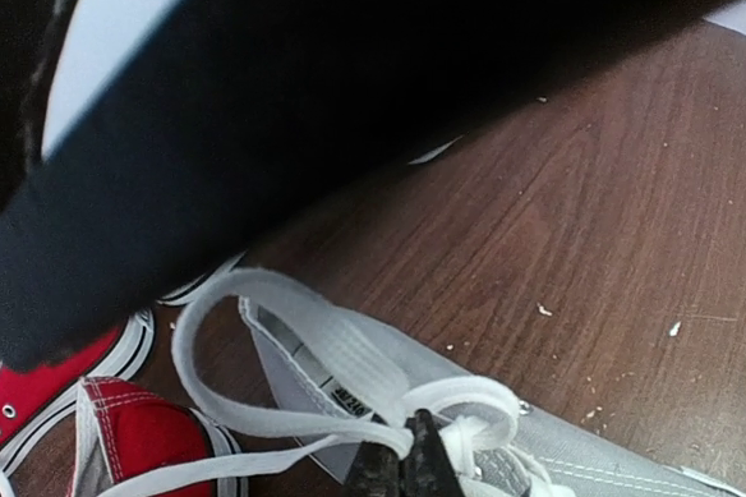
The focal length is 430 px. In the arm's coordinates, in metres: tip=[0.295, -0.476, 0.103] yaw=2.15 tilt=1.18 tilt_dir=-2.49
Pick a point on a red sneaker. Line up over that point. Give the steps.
Red sneaker: at (132, 432)
Where the gripper would land: (436, 472)
Error right in the picture ≈ -0.110 m
Error up in the picture ≈ -0.002 m
Picture right, in the arm's axes = (cos(yaw), sin(yaw)) = (cos(2.15), sin(2.15)) = (-0.547, 0.837)
Picture up, in the arm's axes = (-sin(yaw), cos(yaw)) = (-0.837, -0.547)
Move = error right · picture right + error up · picture up = -0.110 · (-0.547, 0.837) + (-0.002) · (-0.837, -0.547) = (0.062, -0.091) m
Target = tip + move = (0.295, -0.476) + (0.062, -0.091) = (0.357, -0.567) m
Length of the move = √(0.062² + (-0.091)²) = 0.110 m
Already lined up (within 0.02 m)? 0.110 ≥ 0.02, so no
